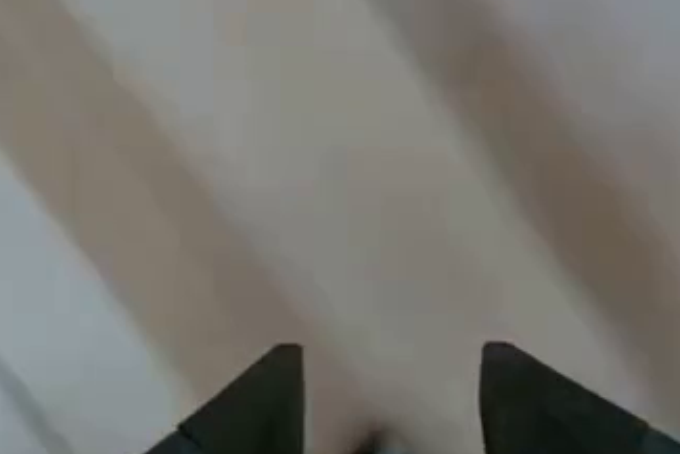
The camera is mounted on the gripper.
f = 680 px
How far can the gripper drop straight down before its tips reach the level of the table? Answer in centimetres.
The fingertips are 4.6 cm off the table.
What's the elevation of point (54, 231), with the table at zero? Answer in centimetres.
Point (54, 231) is 0.0 cm above the table.
